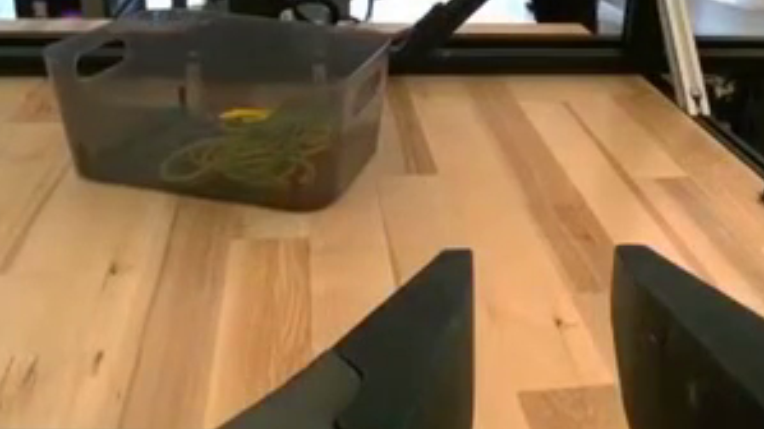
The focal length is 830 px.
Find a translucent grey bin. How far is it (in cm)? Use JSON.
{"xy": [223, 105], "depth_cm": 51.8}
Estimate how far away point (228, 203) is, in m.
0.507
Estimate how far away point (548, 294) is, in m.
0.432
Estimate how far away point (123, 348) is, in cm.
37.3
